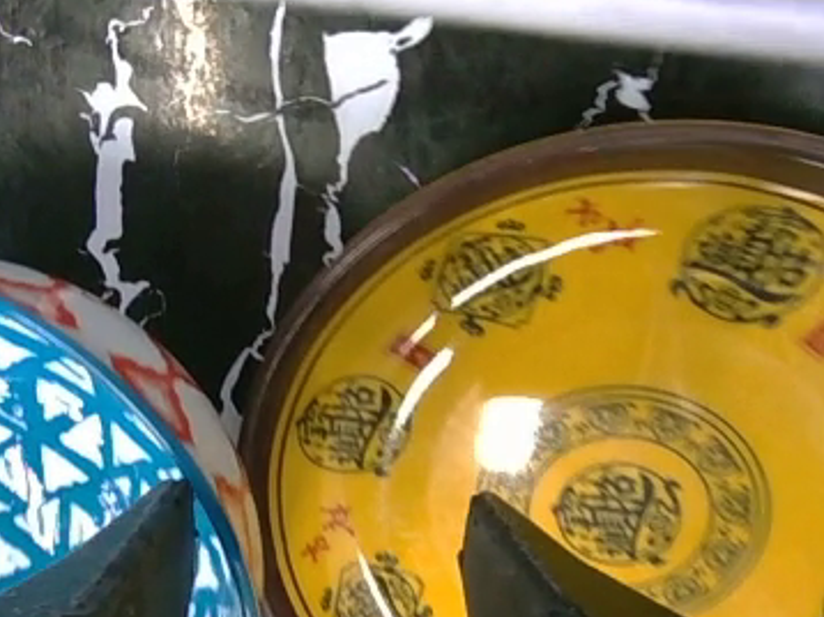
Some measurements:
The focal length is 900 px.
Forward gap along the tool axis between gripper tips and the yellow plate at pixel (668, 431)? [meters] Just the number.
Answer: 0.021
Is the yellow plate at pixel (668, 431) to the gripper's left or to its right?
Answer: right
